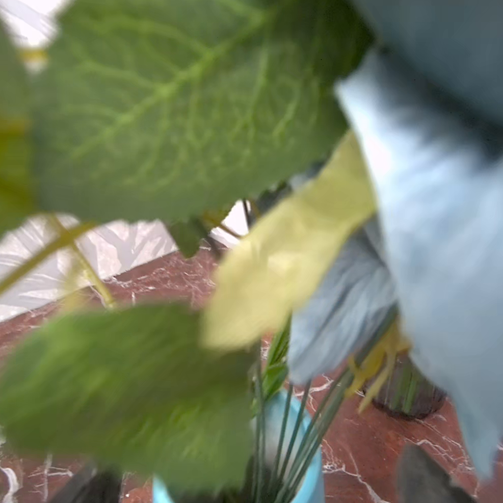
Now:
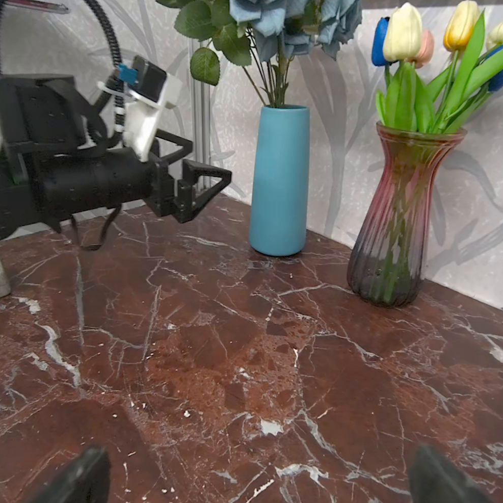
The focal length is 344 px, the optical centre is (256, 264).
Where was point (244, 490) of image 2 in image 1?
out of view
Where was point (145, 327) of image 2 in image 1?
hidden
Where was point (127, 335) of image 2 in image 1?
hidden
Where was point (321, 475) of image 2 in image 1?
out of view
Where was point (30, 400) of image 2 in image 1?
out of view
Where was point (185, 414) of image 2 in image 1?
out of view
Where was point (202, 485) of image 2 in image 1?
out of view
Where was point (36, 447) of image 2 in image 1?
out of view
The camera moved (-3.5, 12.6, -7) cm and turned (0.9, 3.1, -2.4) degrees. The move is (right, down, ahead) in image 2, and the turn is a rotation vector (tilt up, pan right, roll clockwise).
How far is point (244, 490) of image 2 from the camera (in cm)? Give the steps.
Match in image 1: out of view, so can't triangulate
Depth ~ 26.7 cm
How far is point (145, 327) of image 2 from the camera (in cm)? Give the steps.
Match in image 1: hidden, so can't triangulate
Depth ~ 41.8 cm
